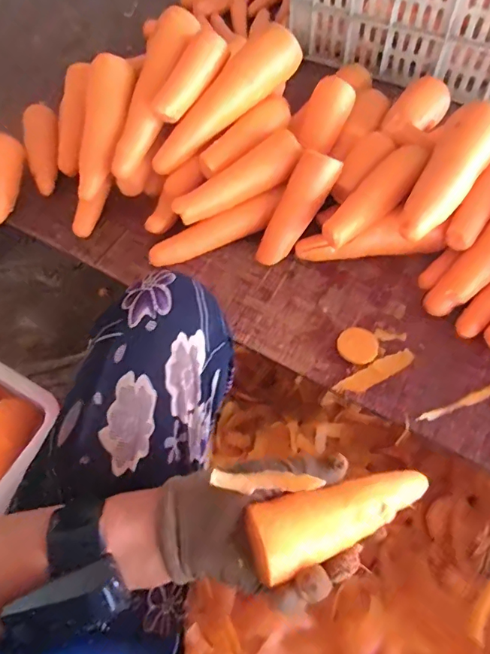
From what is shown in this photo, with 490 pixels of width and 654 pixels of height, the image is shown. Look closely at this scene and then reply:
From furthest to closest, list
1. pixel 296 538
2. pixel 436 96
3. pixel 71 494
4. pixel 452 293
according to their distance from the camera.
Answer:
pixel 436 96 > pixel 452 293 > pixel 71 494 > pixel 296 538

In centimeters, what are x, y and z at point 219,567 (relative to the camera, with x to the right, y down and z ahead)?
(-1.7, 16.1, 31.2)

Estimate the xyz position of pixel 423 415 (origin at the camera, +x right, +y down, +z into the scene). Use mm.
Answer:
(173, 86, 453)

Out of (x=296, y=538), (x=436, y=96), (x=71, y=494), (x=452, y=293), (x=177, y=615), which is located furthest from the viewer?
(x=436, y=96)

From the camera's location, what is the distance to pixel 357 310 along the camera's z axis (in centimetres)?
51.7

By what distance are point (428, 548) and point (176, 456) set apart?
303mm

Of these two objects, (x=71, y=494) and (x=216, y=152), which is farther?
(x=216, y=152)

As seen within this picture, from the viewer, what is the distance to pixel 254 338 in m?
0.51

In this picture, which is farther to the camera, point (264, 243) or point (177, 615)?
point (264, 243)

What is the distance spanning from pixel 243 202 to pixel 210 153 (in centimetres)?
6.7

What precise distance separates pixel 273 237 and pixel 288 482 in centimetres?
29.9

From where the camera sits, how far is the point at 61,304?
3.118 ft

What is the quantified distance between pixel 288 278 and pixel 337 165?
13.3 cm

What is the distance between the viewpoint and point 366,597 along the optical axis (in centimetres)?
45.2

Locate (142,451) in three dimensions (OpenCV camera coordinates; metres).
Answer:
(-0.081, 0.098, 0.368)

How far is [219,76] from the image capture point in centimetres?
53.1

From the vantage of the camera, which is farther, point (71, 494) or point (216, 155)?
point (216, 155)

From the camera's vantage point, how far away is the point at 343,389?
47.3cm

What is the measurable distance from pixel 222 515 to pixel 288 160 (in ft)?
1.26

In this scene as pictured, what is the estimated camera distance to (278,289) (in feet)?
1.75

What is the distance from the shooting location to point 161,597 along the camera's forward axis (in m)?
0.38

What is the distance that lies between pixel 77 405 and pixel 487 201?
1.465ft

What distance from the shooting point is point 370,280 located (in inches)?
21.12
